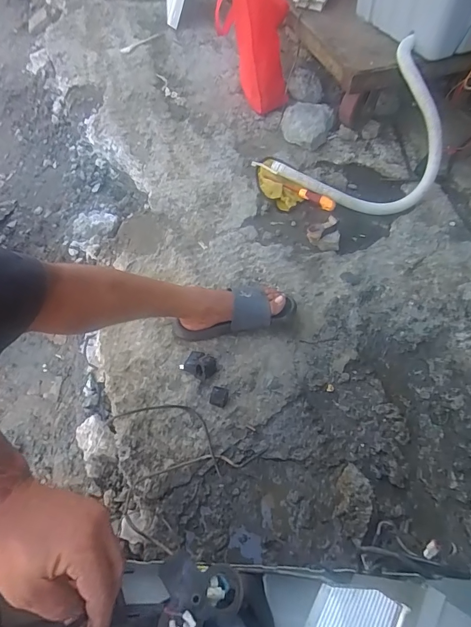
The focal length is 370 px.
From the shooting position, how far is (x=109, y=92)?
1.424 meters

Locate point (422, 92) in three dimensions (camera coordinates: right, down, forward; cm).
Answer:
(46.5, -54.9, 91.2)

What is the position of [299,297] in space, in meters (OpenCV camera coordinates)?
(0.151, -0.038, 0.874)

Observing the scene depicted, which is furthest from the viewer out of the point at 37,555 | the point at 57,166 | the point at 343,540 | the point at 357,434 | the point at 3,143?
the point at 3,143

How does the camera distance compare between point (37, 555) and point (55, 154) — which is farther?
point (55, 154)

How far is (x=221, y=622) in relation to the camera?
36.8cm

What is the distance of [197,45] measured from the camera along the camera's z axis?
158.9cm

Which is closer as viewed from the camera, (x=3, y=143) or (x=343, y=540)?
(x=343, y=540)

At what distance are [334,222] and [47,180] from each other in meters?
1.110

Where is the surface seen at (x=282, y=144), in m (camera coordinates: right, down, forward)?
(0.151, -0.545, 1.196)

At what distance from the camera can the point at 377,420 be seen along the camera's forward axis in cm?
71.9

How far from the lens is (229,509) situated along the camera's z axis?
649mm

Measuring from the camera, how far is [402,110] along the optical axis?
1.208m

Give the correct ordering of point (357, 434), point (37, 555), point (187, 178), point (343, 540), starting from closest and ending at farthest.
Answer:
point (37, 555), point (343, 540), point (357, 434), point (187, 178)

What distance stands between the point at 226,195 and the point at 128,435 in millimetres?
694

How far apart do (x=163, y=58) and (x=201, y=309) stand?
1358 mm

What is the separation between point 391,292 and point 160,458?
2.055 ft

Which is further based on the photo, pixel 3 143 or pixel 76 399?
pixel 3 143

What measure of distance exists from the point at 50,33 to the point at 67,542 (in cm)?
222.9

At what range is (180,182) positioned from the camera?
111.7 centimetres

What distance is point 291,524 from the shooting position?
63.7cm

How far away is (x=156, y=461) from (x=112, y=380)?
0.192 metres

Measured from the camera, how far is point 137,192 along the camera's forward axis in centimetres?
129.3
